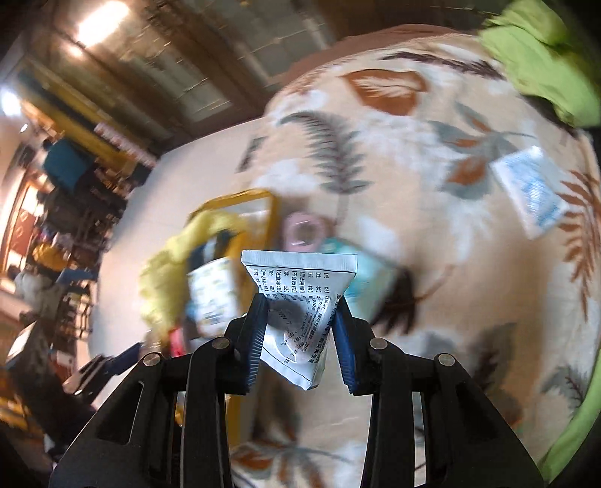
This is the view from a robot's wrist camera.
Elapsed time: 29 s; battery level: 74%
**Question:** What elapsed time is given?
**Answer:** 29 s

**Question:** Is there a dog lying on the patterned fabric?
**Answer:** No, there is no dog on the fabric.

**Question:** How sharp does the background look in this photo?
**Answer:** Blurry and out of focus

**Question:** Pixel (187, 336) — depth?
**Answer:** 9.4 inches

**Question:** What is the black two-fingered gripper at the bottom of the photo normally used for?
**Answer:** It is used for grasping and holding objects.

